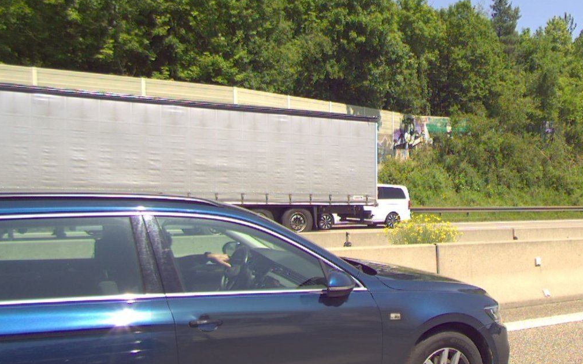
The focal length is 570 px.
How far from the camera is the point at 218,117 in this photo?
56.8ft

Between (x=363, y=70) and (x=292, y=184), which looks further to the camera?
(x=363, y=70)

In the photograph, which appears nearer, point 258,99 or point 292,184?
point 292,184

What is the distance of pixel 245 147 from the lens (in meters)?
17.6

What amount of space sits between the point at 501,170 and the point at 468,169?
372 cm

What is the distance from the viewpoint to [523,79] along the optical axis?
4787 centimetres

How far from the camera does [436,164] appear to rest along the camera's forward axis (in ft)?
128

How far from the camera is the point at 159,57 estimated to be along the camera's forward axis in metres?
31.4

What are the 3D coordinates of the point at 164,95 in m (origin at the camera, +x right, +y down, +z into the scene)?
(-5.40, -3.63, 25.89)

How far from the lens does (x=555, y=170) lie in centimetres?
4203

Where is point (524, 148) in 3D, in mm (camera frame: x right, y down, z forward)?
(17342, -2438, 40539)

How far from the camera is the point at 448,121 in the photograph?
39.6 meters

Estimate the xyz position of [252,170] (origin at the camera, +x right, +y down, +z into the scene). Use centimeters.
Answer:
(-115, -35, 1769)

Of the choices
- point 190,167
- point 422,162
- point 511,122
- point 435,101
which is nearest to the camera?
point 190,167

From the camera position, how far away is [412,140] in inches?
1699

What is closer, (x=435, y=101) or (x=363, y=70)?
(x=363, y=70)

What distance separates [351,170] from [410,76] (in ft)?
79.3

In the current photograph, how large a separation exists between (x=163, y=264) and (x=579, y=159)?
52.0 meters

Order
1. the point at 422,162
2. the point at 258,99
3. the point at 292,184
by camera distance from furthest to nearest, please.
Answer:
the point at 422,162, the point at 258,99, the point at 292,184

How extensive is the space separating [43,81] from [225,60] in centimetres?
835

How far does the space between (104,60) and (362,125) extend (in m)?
14.9

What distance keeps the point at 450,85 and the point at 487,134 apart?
35.6 ft

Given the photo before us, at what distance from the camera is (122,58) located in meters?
31.0
